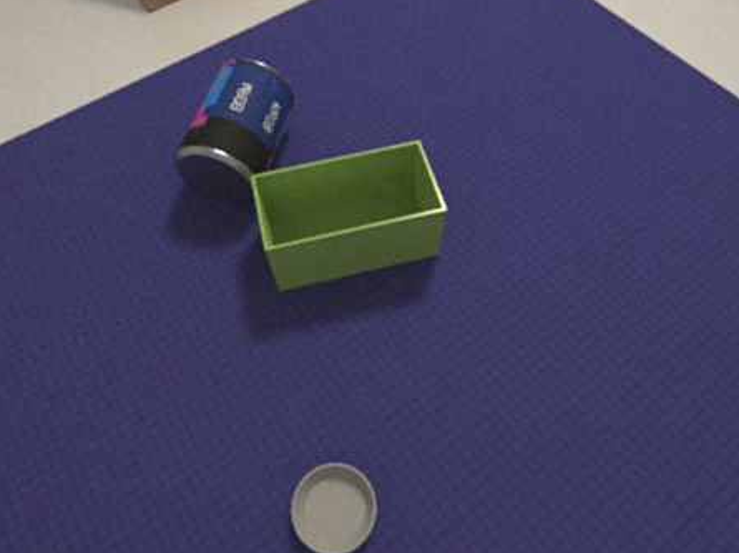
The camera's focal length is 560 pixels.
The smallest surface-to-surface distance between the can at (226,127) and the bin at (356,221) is 1.2 cm.
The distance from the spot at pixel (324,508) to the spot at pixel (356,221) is 23.0 cm.
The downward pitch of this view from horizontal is 63°.
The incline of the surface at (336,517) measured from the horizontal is 0°.
